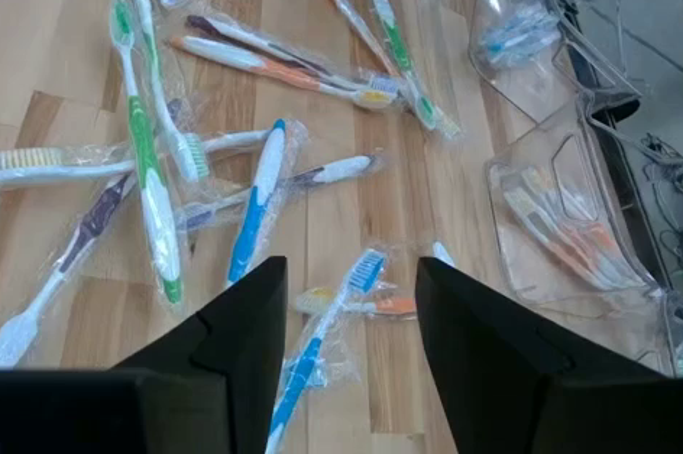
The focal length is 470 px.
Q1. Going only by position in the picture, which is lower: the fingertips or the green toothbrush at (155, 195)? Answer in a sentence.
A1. In the picture, the fingertips appear lower than the green toothbrush at (155, 195).

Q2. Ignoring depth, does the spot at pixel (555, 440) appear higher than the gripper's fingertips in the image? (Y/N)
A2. N.

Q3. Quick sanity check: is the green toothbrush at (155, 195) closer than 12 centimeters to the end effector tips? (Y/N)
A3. N

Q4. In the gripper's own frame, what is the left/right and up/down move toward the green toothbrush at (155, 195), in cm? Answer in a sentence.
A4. Move the gripper 9.0 centimeters left and 3.0 centimeters down.

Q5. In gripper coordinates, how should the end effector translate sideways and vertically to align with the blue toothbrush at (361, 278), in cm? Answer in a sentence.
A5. In the gripper's frame, pointing the fingers straight at the blue toothbrush at (361, 278) calls for a shift of 2.1 centimeters right and 8.9 centimeters down.

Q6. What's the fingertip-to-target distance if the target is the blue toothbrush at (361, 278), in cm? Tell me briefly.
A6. Roughly 17.6 centimeters.

